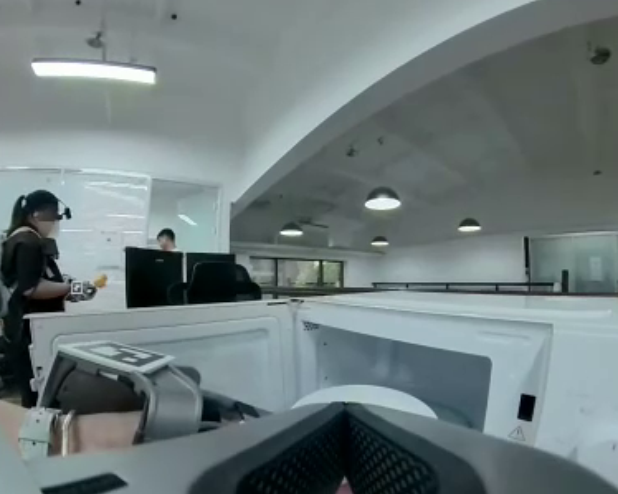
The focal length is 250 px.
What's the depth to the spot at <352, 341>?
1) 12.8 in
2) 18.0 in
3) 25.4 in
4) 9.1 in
2)
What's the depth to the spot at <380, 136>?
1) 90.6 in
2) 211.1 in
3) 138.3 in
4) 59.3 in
3)
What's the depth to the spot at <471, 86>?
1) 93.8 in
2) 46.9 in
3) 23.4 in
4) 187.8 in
1)
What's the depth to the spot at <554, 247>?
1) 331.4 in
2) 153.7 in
2)
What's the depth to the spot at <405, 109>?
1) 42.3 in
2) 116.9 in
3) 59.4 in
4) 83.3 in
2)
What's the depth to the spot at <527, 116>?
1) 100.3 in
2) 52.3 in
1)
